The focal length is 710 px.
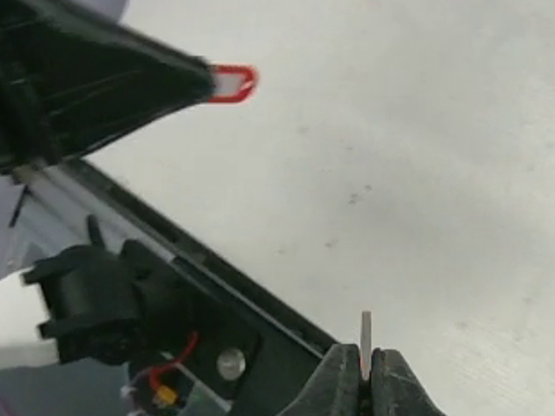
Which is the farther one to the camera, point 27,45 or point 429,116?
point 429,116

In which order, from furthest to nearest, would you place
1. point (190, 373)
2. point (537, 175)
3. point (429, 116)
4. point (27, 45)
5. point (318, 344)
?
point (190, 373) > point (318, 344) > point (429, 116) > point (537, 175) > point (27, 45)

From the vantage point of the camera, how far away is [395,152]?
56.2cm

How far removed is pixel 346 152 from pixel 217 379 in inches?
9.24

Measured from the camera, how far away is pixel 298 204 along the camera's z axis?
618mm

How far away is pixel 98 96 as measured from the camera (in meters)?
0.338

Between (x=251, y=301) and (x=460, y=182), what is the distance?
222 millimetres

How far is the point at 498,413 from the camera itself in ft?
1.571

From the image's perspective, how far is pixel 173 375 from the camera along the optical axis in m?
0.676

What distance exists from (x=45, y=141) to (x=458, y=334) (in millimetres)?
317

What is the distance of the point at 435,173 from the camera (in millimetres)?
537

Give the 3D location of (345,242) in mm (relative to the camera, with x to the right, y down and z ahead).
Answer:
(56, 28, 582)

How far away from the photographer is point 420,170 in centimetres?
54.6

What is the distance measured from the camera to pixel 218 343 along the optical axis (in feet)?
2.116

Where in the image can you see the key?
(366, 330)

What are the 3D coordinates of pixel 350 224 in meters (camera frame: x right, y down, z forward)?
(0.061, 0.014, 0.581)

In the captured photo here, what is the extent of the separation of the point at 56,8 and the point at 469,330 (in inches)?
13.42

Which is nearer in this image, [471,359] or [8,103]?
[8,103]
